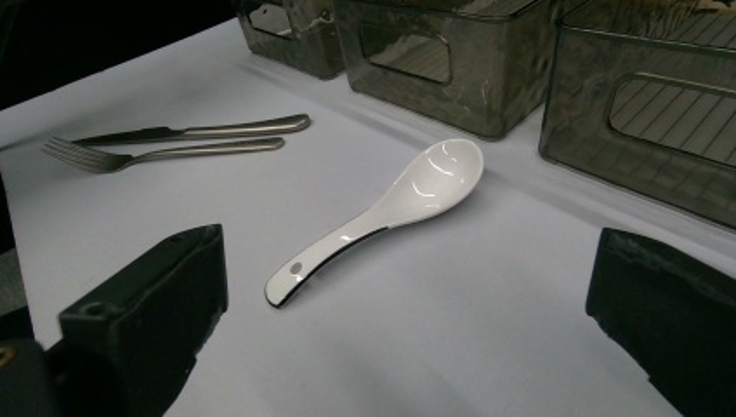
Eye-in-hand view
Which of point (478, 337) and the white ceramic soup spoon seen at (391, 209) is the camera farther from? the white ceramic soup spoon seen at (391, 209)
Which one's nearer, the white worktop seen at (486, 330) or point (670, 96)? the white worktop seen at (486, 330)
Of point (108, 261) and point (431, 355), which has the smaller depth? point (431, 355)
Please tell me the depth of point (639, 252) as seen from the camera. ~7.0 cm
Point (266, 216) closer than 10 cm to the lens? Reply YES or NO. NO
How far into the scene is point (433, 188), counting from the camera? ~21.1 cm
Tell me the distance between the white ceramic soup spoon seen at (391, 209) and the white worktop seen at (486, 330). ~7.9 cm
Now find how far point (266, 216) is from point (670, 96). ~26.5 cm
